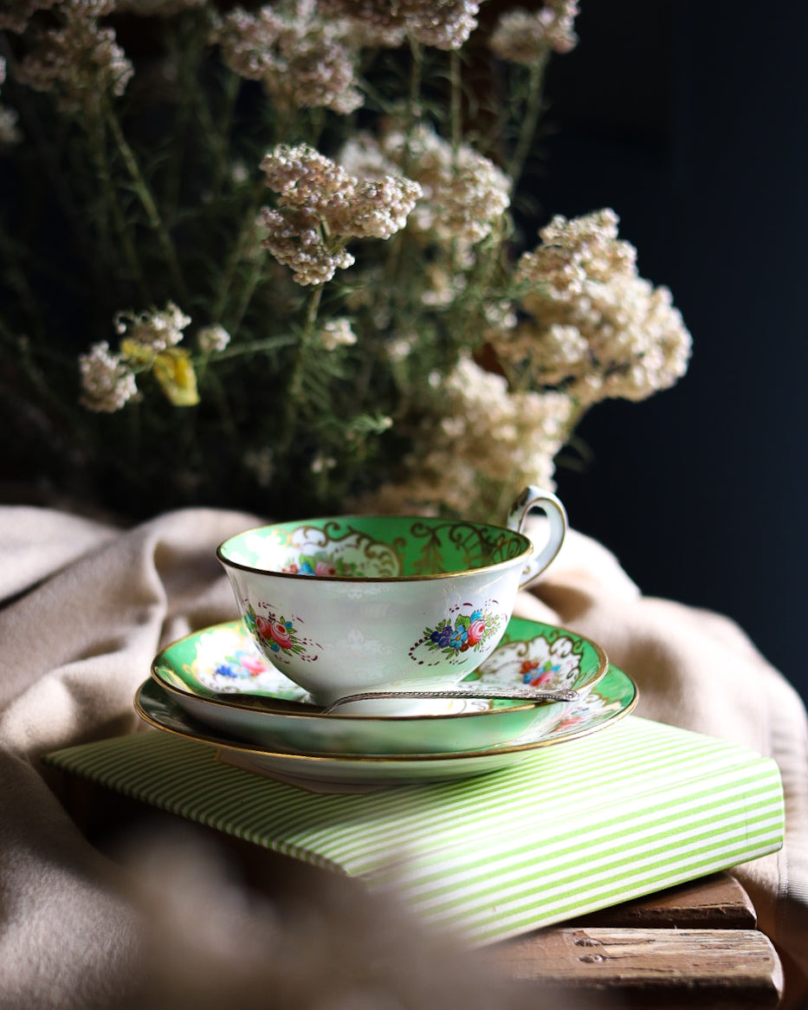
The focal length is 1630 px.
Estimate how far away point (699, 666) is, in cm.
71.8
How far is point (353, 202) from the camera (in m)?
0.568
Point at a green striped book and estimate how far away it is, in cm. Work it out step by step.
Pixel: (485, 821)
Opposite edges: (50, 760), (783, 831)
Size in the image = sqrt((783 - 50)**2 + (831 - 760)**2) = 736 px
Actual size ~ 22.6 cm
Depth = focal length * actual size / size in the image = 1630 * 22.6 / 736 = 50.1 cm
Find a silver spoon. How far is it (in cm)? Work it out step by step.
Pixel: (462, 694)
Opposite edges: (321, 712), (576, 692)
Size in the image = sqrt((576 - 321)**2 + (712 - 692)**2) = 256 px
Actual size ~ 8.2 cm
Depth = focal length * actual size / size in the image = 1630 * 8.2 / 256 = 52.2 cm
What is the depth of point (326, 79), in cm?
68.8
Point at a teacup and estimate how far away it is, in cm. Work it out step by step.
Pixel: (386, 596)
Opposite edges: (243, 614), (556, 553)
Size in the image = sqrt((556 - 243)**2 + (614 - 553)**2) = 319 px
Actual size ~ 10.6 cm
Depth = focal length * actual size / size in the image = 1630 * 10.6 / 319 = 54.2 cm
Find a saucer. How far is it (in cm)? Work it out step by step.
Pixel: (393, 767)
Opposite edges: (143, 718), (636, 702)
Size in the image = sqrt((636 - 143)**2 + (718 - 702)**2) = 493 px
Actual size ~ 15.5 cm
Depth = focal length * actual size / size in the image = 1630 * 15.5 / 493 = 51.2 cm
